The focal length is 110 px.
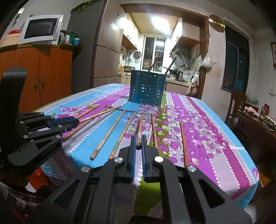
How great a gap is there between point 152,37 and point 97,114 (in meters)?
3.89

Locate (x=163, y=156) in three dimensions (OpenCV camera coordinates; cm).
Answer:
(4.9, 8.2, 18.8)

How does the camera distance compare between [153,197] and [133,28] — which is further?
[133,28]

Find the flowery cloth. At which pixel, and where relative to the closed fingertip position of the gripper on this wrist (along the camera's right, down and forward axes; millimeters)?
(215, 137), offset (236, 37, 129)

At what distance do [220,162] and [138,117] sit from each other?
0.27 metres

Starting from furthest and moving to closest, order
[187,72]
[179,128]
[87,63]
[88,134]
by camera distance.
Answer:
1. [187,72]
2. [87,63]
3. [179,128]
4. [88,134]

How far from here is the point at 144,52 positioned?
3.31m

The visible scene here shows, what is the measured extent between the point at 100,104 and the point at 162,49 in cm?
371.5

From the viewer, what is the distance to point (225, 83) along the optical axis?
4.285ft

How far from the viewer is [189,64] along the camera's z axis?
6.733 feet

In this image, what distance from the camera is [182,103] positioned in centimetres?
56.3

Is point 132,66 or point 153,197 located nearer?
point 153,197

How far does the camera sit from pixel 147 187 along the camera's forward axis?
4.96 inches

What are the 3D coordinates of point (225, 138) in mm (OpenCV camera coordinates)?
(293, 81, 259)

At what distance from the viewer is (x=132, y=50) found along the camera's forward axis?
322.1 cm

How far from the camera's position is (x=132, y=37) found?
2.31 m

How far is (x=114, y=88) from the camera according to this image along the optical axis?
0.71 metres

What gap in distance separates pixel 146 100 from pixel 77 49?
102.9 centimetres
